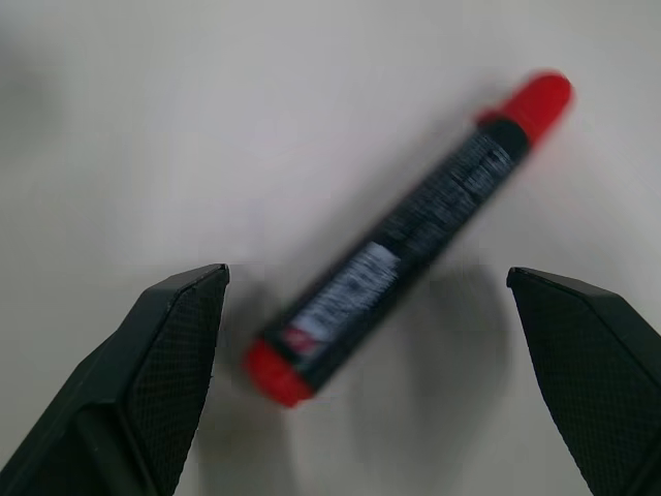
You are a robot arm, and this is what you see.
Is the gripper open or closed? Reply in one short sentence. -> The gripper is open.
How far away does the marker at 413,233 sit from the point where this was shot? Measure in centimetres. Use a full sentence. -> From the viewpoint of this photo, the marker at 413,233 is 9.9 centimetres away.
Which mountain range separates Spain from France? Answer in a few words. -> The Pyrenees
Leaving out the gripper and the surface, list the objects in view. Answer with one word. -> Marker
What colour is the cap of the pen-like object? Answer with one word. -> Red
